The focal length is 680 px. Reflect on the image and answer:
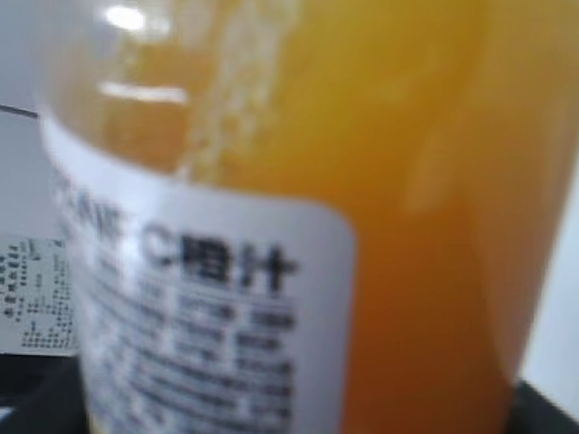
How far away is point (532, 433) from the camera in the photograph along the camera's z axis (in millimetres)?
84

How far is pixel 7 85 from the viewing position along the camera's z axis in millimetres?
355

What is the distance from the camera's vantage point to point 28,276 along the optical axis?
0.711ft

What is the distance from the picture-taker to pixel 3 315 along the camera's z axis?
0.208 m

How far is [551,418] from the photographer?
8.9 cm

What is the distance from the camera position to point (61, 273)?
8.83 inches

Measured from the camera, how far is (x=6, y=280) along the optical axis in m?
0.212

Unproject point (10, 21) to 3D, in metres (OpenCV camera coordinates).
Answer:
(-0.143, -0.100, 0.345)

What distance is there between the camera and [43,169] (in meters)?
0.382

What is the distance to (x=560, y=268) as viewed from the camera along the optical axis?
18.2cm
